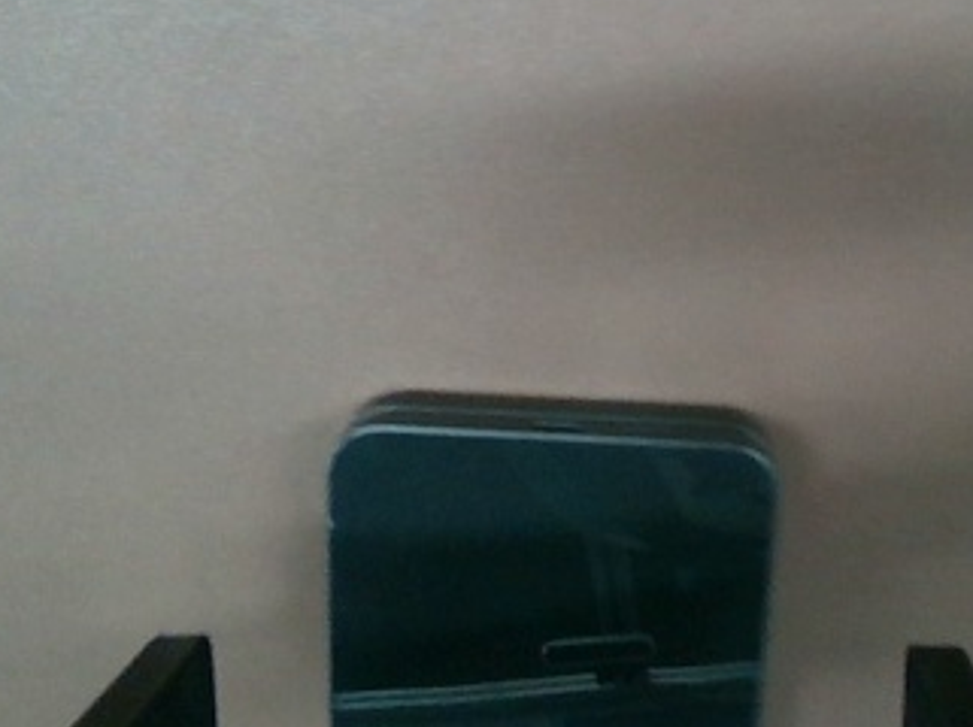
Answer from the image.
range to the black phone: 188mm
horizontal and vertical end effector correction for the black phone: left 5mm and down 13mm
